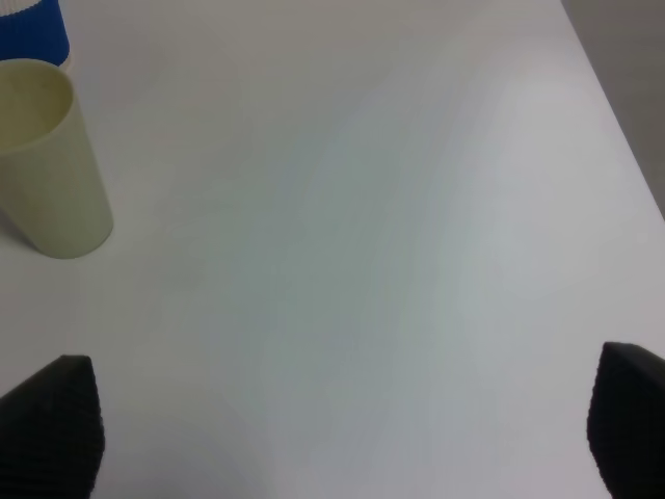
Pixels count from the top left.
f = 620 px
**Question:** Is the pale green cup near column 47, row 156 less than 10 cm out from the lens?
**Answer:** no

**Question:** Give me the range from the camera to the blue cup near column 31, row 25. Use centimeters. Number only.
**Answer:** 43.3

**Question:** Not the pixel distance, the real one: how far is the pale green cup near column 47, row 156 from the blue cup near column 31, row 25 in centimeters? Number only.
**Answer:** 16.6

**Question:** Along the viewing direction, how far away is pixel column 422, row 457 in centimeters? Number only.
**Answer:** 32.6

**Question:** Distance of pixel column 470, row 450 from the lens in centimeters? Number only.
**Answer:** 32.9

